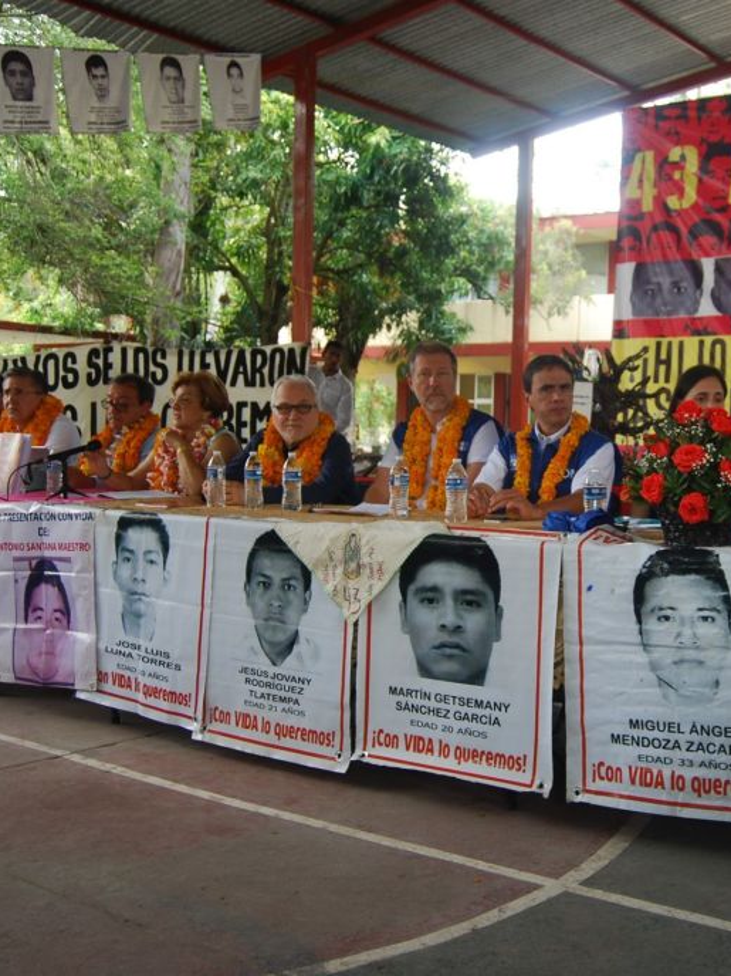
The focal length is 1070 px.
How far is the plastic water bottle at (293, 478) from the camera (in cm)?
523.4
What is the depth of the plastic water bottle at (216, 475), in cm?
545.3
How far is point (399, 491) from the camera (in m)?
4.969
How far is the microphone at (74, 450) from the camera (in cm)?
559.8
